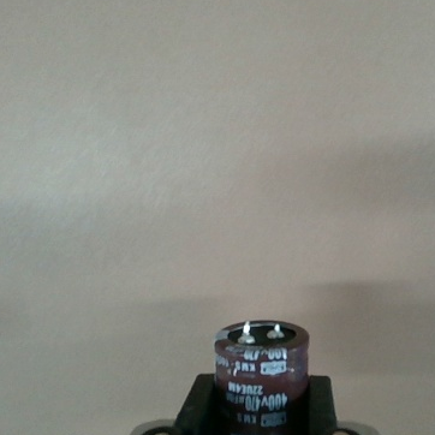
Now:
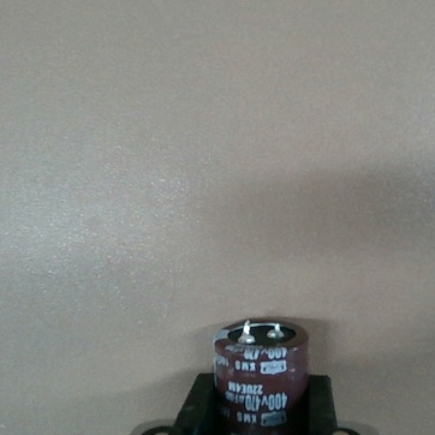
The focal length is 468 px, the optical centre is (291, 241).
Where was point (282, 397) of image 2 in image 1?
moved
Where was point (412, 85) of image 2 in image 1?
[336, 133]
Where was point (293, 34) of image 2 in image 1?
[249, 89]
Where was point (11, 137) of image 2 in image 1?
[40, 154]
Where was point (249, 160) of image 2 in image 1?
[212, 181]
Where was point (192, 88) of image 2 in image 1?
[172, 125]
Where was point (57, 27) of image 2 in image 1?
[75, 73]
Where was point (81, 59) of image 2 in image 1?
[91, 99]
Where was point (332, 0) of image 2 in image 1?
[279, 64]
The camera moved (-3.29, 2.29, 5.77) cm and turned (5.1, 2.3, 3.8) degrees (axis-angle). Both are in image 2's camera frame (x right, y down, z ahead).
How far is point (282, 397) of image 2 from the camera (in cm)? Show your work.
Match in image 1: it moved, so can't triangulate
Depth ≈ 13.6 cm
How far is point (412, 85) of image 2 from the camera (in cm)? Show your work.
Match in image 1: (336, 133)
Lens distortion: small
Corrected for the turn = (336, 133) rotated by (-5.1, -2.3, -3.8) degrees = (311, 174)
Shift in x = 311 − 412 = -101 px
Pixels from centre = 311 − 291 = 20 px
Depth = (focal length × move right − pixels from centre × move ahead) / shift = (468 × (-3.29) − 20 × 5.77) / (-101) = (-1539.72 − 115.4) / (-101) = -1655.12 / (-101) = 16.4 cm
